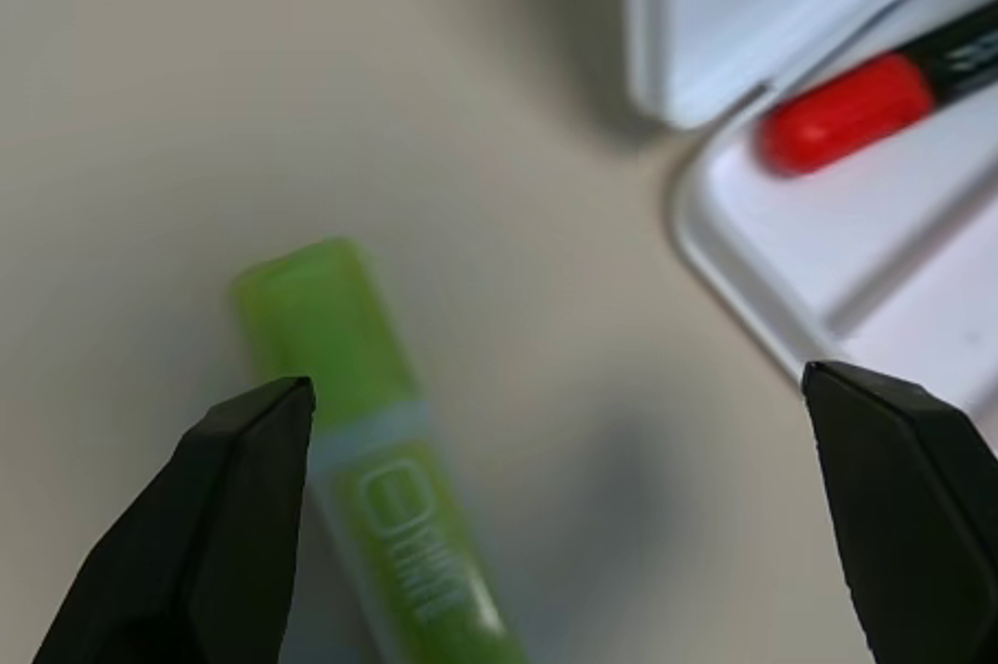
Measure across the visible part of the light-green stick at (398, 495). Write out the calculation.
Real size ≈ 2.3 cm
Endpoints: (329, 525), (447, 475)
Size in the image = √((447 − 329)² + (525 − 475)²) = 128 px
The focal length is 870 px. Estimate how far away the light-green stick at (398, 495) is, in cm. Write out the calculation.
Depth = focal length × real size / size in the image = 870 × 2.3 / 128 = 15.6 cm
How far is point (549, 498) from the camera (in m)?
0.168
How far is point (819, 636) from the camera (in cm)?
17.2
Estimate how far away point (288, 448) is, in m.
0.114
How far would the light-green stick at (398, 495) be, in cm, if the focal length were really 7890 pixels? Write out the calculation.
Depth = focal length × real size / size in the image = 7890 × 2.3 / 128 = 141.8 cm
